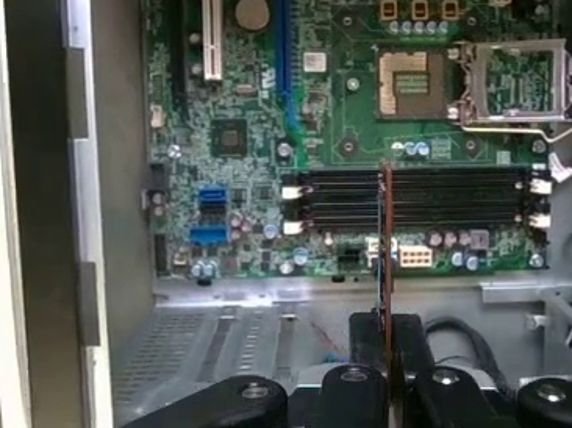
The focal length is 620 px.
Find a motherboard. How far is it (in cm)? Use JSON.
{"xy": [335, 33], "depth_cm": 37.0}
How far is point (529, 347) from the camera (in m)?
0.409
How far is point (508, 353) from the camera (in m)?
0.409
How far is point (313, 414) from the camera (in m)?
0.100
